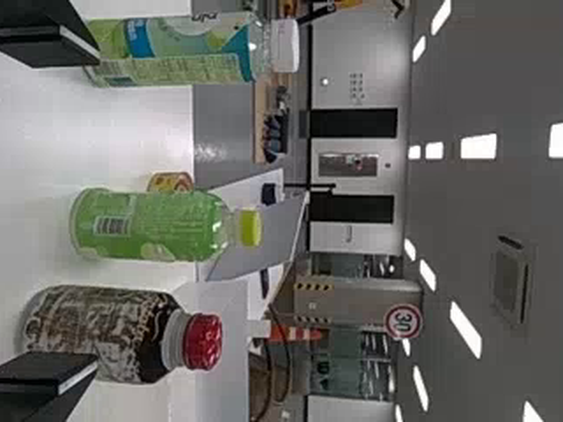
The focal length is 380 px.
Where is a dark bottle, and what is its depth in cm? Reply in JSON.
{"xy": [127, 326], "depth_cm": 25.2}
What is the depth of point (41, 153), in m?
0.276
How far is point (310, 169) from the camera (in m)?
9.432
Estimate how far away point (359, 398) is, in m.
7.093
